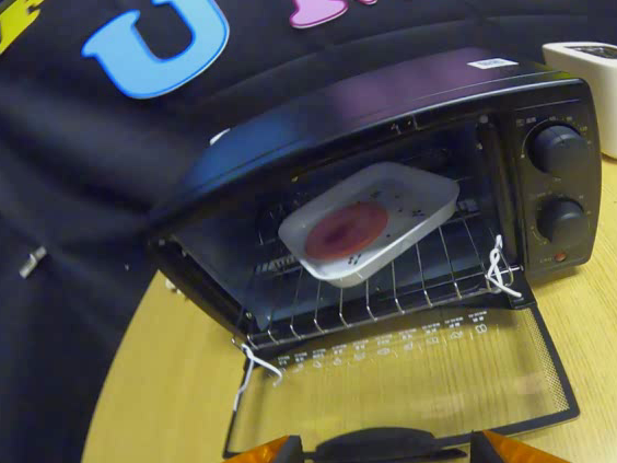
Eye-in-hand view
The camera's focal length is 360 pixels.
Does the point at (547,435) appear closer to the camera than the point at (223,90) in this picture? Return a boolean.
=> True
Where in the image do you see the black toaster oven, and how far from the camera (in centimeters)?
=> (377,193), 34.7 cm
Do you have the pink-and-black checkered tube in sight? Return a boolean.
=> False
